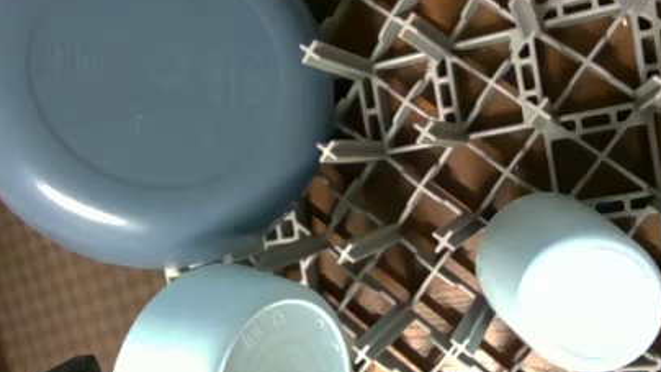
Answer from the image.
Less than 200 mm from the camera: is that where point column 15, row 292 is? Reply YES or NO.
NO
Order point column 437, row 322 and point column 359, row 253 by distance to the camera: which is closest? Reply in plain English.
Pretty sure it's point column 359, row 253.
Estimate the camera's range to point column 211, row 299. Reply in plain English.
I'd say 245 mm.
